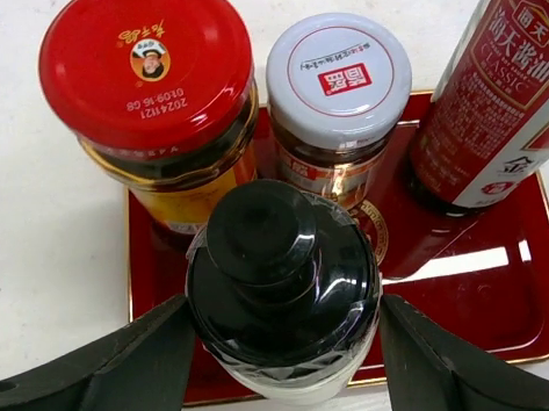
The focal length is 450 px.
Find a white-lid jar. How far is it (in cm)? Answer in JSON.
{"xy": [337, 85], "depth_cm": 18.5}
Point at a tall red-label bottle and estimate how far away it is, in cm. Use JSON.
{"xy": [520, 85], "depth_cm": 15.6}
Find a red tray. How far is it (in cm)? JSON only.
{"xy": [484, 301], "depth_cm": 26.0}
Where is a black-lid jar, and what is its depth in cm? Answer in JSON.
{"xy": [282, 273], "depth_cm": 9.8}
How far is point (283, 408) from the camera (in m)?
0.244
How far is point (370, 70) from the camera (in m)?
0.188
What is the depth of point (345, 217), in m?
0.135
